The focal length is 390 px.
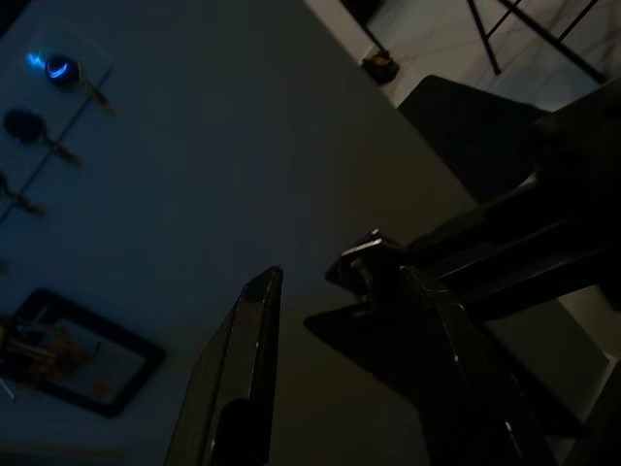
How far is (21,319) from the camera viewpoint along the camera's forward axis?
270 millimetres

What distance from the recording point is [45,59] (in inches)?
10.08

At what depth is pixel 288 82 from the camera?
337 millimetres

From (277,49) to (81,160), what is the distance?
177 millimetres

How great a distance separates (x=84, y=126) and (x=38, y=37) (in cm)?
5.9

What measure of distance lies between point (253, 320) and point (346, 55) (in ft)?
1.110

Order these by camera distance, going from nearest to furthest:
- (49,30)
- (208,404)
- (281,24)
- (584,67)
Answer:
(208,404), (49,30), (281,24), (584,67)

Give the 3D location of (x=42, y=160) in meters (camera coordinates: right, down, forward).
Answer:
(-0.181, -0.051, 0.265)

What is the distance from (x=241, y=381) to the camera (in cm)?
6.9

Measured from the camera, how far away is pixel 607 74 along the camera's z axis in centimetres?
109.2

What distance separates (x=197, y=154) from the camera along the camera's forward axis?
31.1 cm

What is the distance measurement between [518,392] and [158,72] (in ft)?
1.000

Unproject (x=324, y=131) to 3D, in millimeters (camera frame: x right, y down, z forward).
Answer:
(16, -96, 360)

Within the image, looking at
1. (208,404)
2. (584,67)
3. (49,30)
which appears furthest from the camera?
(584,67)

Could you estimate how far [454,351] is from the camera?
0.074 meters

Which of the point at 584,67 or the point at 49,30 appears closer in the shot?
the point at 49,30

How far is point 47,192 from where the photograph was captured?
0.268 metres

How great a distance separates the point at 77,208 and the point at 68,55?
0.339 ft

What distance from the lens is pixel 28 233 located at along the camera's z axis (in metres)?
0.267

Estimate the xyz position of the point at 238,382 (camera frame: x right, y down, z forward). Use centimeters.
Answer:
(-1.2, 2.6, 6.9)

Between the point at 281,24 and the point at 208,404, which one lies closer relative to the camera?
the point at 208,404

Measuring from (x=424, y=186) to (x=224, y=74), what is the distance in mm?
239

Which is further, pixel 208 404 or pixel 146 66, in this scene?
pixel 146 66
